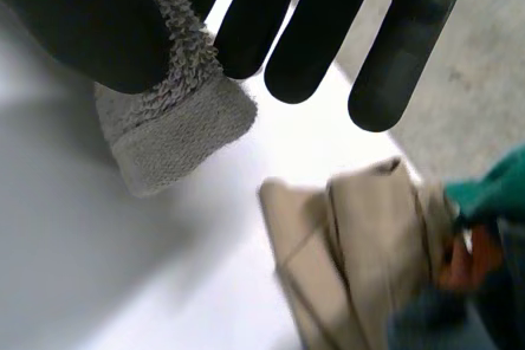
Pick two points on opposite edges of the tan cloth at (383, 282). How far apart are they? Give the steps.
True size ≈ 6.7 cm
Opposite edges: (289, 298), (437, 273)
Size in the image = √((437 - 289)² + (298 - 273)²) = 150 px
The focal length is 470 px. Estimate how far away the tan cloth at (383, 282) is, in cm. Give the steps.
Depth = focal length × true size / size in the image = 470 × 6.7 / 150 = 21.0 cm
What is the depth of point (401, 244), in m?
0.209
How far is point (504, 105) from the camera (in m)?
0.536
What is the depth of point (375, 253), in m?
0.205
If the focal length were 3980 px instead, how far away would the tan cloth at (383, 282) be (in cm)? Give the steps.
Depth = focal length × true size / size in the image = 3980 × 6.7 / 150 = 177.8 cm
